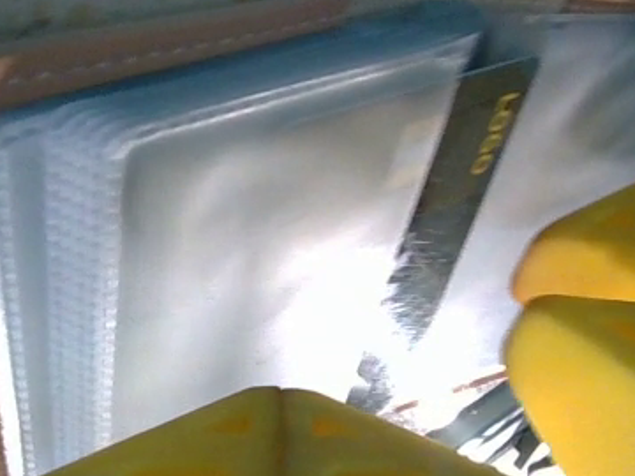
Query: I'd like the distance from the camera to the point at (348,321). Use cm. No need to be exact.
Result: 12 cm.
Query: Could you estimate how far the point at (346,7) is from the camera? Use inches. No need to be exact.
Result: It's about 3 in away.
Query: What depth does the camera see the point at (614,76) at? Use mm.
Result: The camera is 121 mm from the point at (614,76).
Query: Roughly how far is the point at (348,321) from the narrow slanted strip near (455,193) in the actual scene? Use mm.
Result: About 28 mm.
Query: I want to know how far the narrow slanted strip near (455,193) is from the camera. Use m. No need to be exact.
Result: Somewhere near 0.11 m.
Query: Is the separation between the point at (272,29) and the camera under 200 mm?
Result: yes
